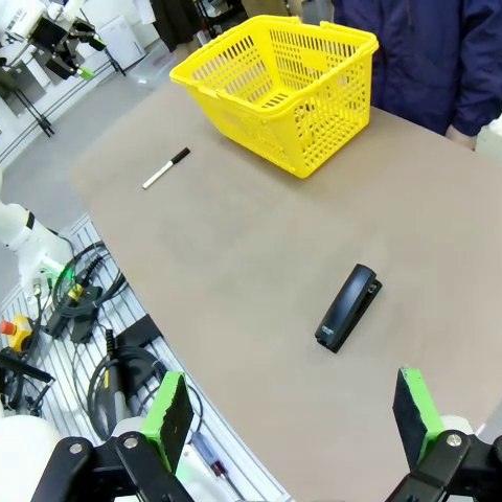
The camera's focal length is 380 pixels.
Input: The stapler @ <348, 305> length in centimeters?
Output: Around 11.9 cm
